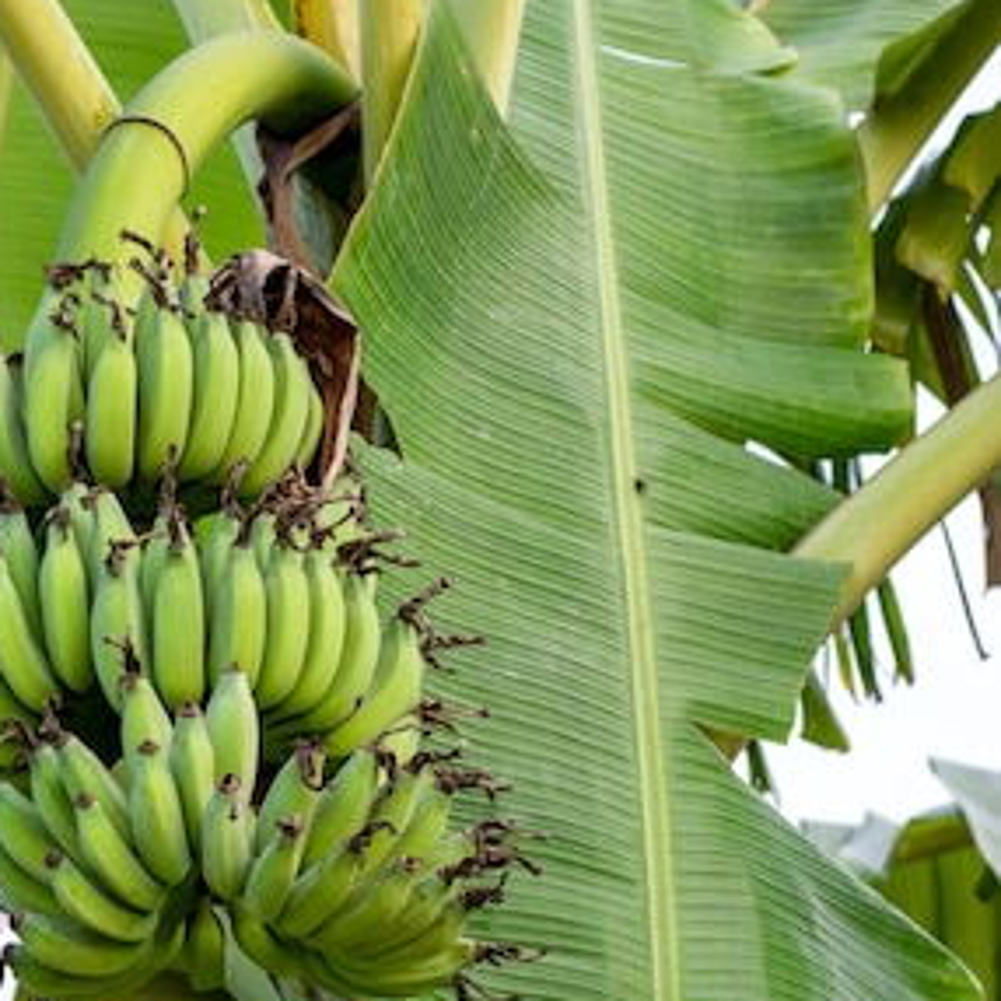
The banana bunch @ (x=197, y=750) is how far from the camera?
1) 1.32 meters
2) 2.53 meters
2

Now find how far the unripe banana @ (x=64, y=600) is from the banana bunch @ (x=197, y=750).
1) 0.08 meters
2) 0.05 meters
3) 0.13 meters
3

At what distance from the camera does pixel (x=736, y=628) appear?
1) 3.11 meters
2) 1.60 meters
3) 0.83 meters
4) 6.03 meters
1

